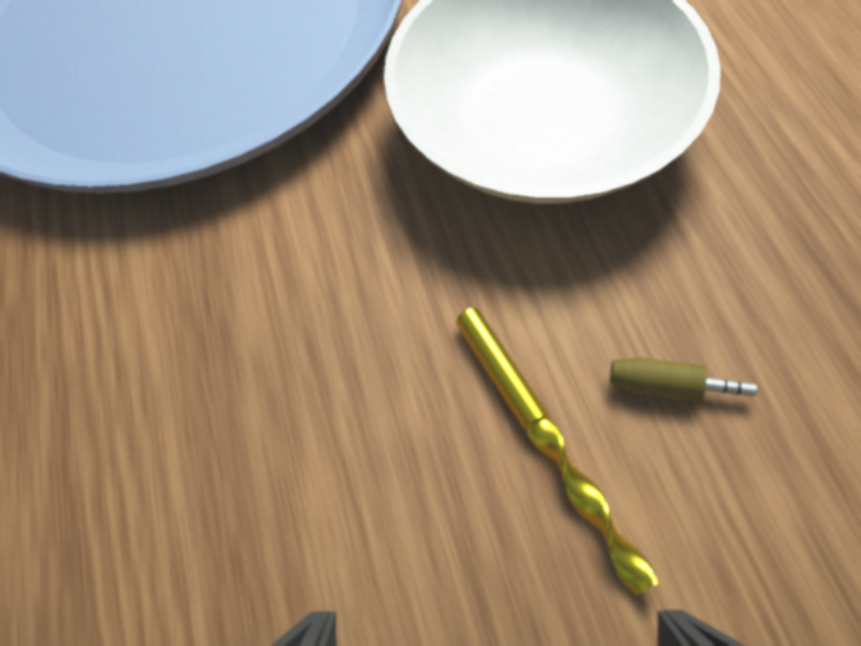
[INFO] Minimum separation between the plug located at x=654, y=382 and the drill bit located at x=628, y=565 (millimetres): 19
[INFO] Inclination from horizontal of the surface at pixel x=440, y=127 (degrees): 41
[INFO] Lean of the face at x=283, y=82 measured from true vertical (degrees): 90
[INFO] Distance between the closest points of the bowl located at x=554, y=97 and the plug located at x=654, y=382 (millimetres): 46
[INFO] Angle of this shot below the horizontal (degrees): 63
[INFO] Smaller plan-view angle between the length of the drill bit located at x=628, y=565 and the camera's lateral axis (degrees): 61
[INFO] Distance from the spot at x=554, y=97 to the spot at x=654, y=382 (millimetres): 109
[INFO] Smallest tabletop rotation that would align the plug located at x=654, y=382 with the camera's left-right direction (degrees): 10
